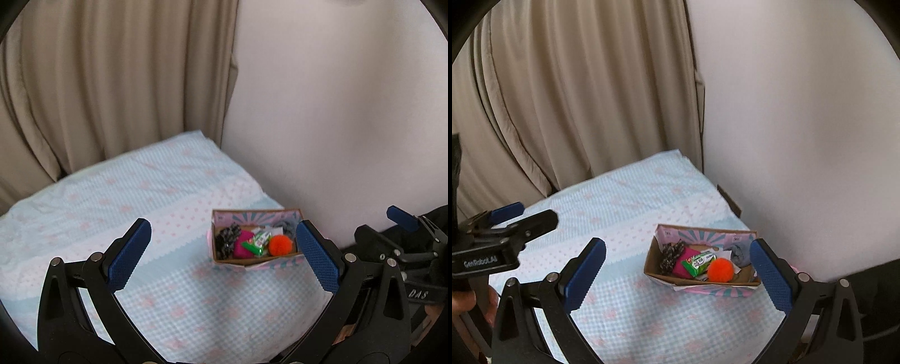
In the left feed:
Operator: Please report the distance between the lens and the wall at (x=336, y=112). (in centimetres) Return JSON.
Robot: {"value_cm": 46.4}
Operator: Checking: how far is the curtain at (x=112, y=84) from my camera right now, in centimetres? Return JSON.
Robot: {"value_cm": 56.3}
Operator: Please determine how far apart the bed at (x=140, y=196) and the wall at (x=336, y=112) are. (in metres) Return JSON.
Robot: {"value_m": 0.821}
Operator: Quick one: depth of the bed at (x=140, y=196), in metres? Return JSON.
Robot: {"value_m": 0.667}
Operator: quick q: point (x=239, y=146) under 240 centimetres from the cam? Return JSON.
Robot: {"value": true}
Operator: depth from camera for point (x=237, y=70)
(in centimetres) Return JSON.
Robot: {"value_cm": 77.1}
